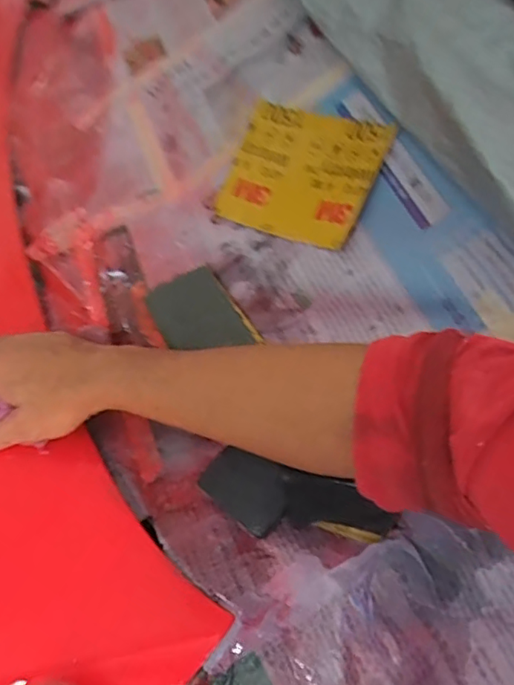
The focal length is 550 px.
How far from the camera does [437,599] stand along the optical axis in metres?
0.377

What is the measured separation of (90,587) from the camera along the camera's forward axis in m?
0.408

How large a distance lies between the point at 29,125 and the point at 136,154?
0.657ft

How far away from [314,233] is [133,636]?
13.41 inches

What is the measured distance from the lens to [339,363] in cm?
32.7

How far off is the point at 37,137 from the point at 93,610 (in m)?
0.564

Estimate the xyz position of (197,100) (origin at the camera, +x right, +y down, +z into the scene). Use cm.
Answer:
(-6.3, -25.8, 58.7)

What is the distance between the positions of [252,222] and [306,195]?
0.179 feet

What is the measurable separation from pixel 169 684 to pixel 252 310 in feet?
0.951

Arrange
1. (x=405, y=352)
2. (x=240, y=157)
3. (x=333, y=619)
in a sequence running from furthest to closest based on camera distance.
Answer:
(x=240, y=157), (x=333, y=619), (x=405, y=352)

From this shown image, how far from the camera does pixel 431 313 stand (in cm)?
41.4

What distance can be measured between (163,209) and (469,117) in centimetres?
29.7

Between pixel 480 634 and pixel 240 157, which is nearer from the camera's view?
pixel 480 634

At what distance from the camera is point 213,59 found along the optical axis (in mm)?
607

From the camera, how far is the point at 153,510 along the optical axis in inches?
16.88

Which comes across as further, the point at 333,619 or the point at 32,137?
the point at 32,137

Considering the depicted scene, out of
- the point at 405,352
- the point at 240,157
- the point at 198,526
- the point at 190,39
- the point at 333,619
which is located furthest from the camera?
the point at 190,39

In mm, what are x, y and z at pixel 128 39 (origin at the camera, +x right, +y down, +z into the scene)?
(-164, -387, 704)

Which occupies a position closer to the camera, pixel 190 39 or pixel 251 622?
pixel 251 622

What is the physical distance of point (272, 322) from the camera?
1.547 feet

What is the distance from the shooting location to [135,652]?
15.23 inches

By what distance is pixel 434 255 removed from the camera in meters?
0.412

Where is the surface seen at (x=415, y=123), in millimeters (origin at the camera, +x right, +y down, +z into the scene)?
(124, -170, 429)
